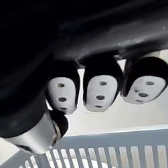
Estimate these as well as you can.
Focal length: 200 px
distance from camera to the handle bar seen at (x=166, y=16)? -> Relative to the camera, the handle bar seen at (x=166, y=16) sits at a depth of 6.1 cm.
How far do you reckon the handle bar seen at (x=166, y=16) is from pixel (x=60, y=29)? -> A string stretched from the handle bar seen at (x=166, y=16) to pixel (x=60, y=29) would measure 3.0 cm.
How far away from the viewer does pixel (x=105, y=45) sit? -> Pixel (x=105, y=45) sits 7.0 cm from the camera.
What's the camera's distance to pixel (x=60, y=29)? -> The picture puts pixel (x=60, y=29) at a depth of 6.5 cm.
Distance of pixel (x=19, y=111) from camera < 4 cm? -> no
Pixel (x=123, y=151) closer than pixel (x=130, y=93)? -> no
